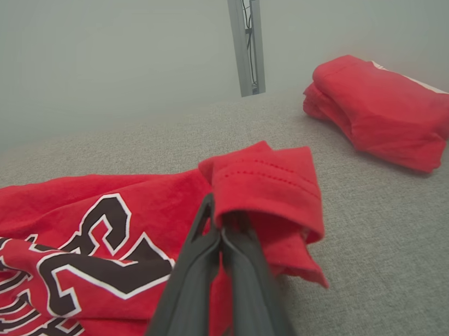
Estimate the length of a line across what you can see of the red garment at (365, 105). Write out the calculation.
True size ≈ 13.4 cm
Edge pixels: (310, 84), (447, 138)
Size in the image = √((447 - 310)² + (138 - 84)²) = 147 px
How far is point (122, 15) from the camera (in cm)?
59.6
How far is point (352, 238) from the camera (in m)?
0.184
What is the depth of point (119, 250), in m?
0.172
